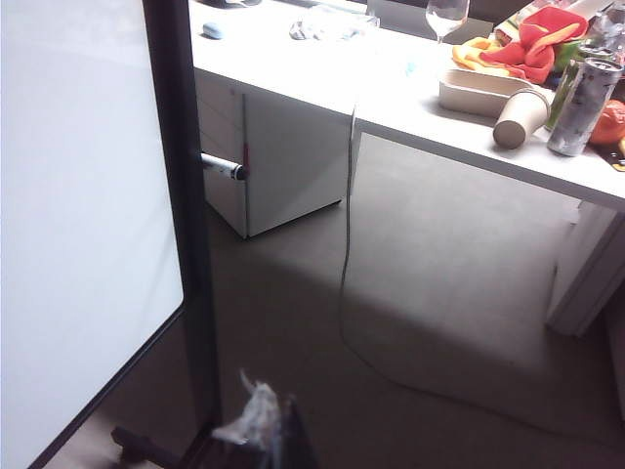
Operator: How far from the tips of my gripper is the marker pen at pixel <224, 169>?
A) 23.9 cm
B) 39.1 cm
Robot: B
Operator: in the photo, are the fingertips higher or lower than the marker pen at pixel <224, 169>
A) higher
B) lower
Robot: B
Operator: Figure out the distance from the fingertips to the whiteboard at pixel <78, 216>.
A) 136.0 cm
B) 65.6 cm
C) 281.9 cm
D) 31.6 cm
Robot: D
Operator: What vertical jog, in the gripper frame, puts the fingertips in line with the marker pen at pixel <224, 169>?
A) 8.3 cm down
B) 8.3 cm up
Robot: A
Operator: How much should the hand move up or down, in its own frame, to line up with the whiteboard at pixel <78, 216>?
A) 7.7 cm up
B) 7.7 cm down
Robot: B
